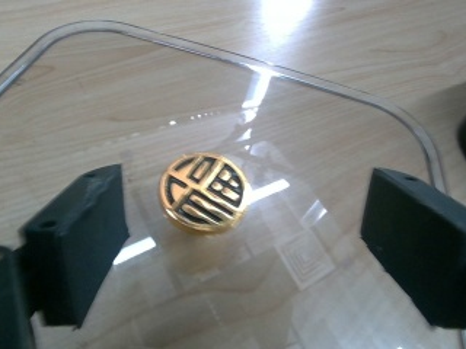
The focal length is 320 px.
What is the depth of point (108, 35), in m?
0.206
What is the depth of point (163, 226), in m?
0.139
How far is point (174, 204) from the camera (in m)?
0.109
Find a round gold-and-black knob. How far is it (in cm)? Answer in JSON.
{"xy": [203, 192], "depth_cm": 11.3}
